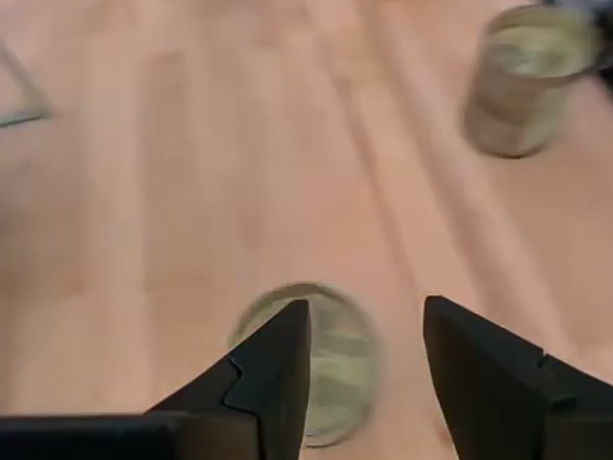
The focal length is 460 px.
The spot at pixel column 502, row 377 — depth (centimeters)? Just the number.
6.8
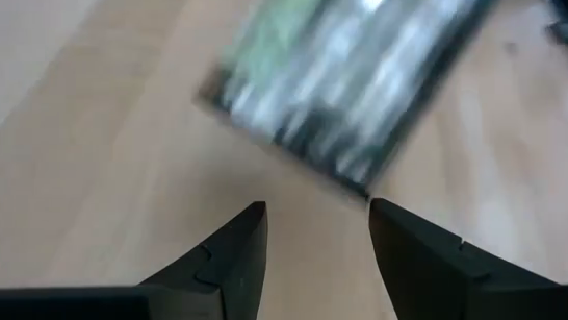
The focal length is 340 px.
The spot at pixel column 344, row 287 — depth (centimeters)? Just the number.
15.9
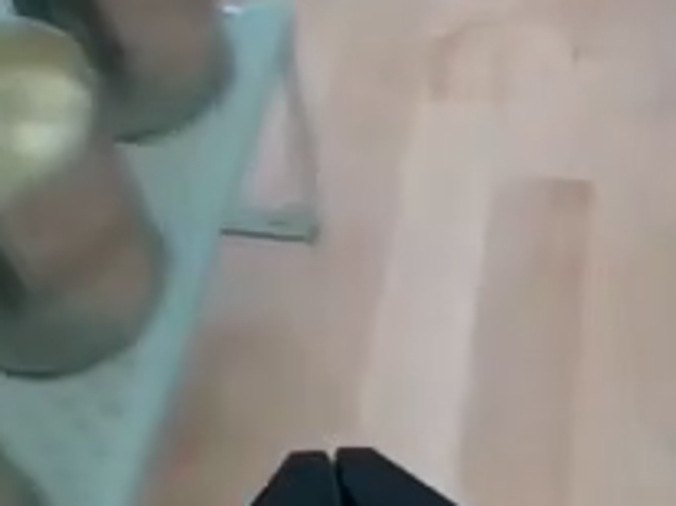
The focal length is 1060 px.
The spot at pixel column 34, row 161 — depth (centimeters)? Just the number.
28.1
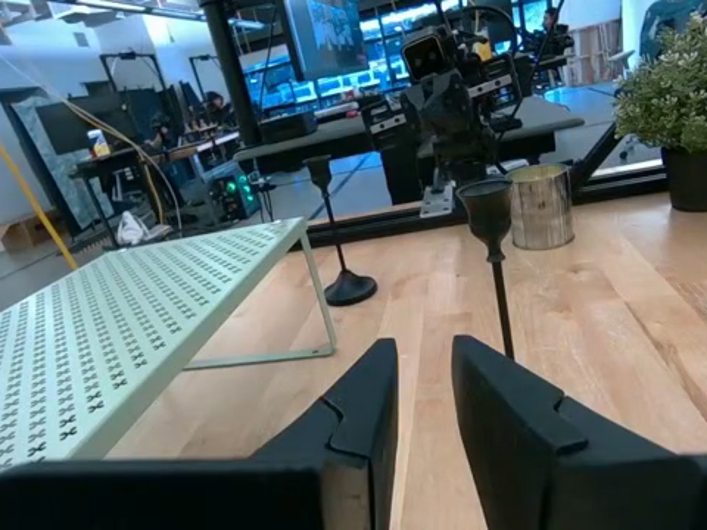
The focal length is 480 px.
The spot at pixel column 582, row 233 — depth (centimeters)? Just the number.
60.2
